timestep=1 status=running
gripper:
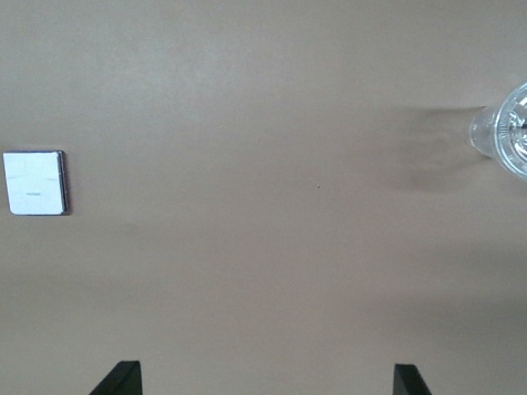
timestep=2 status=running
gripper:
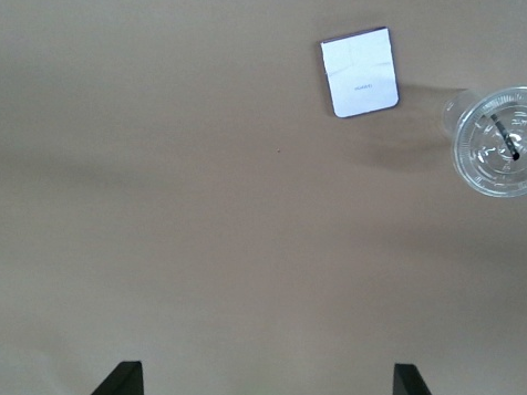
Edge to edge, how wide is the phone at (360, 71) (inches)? 3.0 inches
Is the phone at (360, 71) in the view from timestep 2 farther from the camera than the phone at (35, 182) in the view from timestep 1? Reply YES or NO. NO
